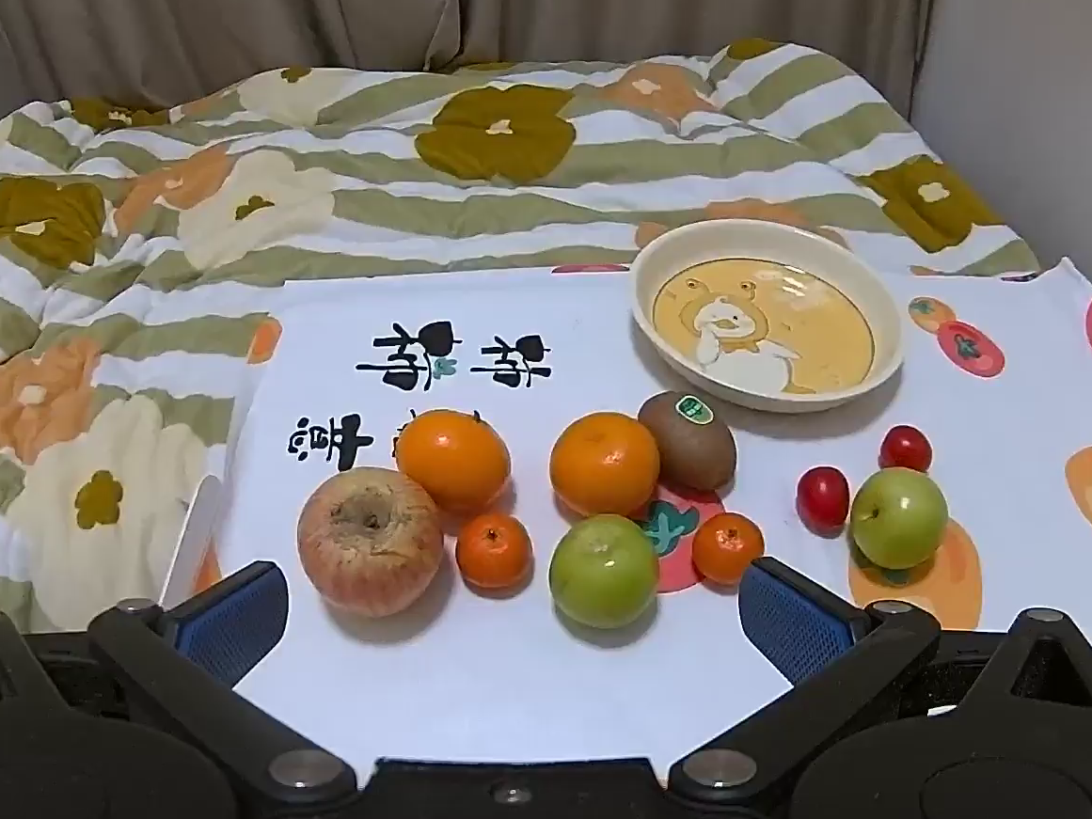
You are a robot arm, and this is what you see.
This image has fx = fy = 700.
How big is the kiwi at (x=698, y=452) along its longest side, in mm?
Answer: 60 millimetres
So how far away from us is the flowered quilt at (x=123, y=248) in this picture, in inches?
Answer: 37.6 inches
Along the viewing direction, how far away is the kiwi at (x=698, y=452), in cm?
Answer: 37.2 centimetres
